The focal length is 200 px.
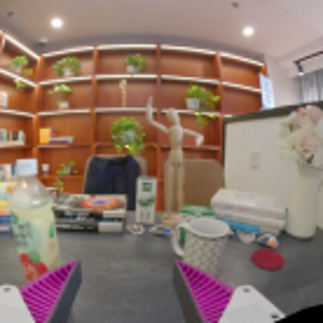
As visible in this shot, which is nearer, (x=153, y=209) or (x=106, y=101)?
(x=153, y=209)

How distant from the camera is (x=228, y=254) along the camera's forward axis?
41.4 cm

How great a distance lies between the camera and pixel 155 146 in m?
2.538

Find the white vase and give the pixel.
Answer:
(300, 199)

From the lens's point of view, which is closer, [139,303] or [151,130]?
[139,303]

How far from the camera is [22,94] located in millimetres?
2278

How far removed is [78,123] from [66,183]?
86.4cm

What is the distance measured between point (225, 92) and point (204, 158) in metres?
0.973

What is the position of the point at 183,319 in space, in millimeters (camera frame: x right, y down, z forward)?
(43, 217, 222)

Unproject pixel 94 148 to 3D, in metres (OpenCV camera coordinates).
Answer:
(-0.827, -0.171, 2.468)

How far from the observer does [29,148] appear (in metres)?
2.527

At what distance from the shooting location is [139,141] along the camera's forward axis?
240.2cm

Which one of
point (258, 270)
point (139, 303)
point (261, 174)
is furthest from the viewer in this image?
point (261, 174)

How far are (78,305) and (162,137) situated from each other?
7.979 feet

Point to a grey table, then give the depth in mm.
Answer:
(125, 286), 291 mm

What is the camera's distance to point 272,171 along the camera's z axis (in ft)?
2.941

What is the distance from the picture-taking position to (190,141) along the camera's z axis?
8.772 feet

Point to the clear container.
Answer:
(36, 228)

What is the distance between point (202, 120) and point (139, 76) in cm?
95.4

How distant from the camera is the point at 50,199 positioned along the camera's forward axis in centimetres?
26.0

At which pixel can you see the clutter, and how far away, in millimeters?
(92, 216), 522 millimeters
